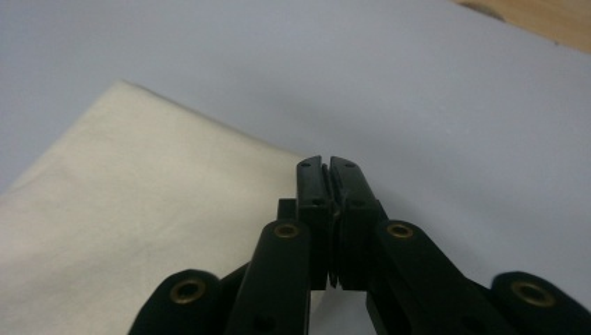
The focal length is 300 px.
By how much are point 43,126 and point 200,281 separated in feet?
0.55

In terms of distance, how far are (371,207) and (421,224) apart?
0.08m

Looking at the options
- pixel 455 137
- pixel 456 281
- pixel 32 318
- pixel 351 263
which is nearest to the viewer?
pixel 456 281

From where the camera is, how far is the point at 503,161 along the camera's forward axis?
0.15 metres

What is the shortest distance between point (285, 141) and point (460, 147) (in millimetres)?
92

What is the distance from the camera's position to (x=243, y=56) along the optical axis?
0.18 meters

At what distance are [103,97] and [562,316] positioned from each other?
0.686 ft

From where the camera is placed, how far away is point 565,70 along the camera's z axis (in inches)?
7.03

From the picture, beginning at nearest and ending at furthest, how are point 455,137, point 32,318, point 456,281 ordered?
point 456,281 < point 32,318 < point 455,137

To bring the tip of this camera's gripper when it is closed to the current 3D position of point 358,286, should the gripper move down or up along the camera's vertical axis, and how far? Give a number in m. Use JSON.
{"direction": "down", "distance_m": 0.025}

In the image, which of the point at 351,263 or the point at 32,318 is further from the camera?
the point at 32,318

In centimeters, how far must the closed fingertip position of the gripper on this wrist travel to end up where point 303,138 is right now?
5.4

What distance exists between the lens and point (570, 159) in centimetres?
15.5

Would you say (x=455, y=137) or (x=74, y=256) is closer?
(x=74, y=256)

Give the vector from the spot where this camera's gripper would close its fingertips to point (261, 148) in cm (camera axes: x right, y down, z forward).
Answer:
(-2.6, -1.6, 4.6)

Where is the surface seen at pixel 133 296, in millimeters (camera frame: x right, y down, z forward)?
(-70, 56, 130)

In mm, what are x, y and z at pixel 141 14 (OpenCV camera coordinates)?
(-103, -102, 202)

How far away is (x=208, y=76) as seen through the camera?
179 mm

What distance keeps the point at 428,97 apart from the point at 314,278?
0.441ft

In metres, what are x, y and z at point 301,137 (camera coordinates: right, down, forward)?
(0.004, -0.016, 0.161)

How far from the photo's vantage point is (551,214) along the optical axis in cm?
14.3

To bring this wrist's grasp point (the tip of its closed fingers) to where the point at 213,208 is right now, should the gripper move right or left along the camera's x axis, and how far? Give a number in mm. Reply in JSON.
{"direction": "left", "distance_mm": 48}

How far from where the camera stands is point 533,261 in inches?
5.31

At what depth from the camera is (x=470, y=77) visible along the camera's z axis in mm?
177

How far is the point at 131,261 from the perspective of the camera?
136 mm

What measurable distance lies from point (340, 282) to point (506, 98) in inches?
6.15
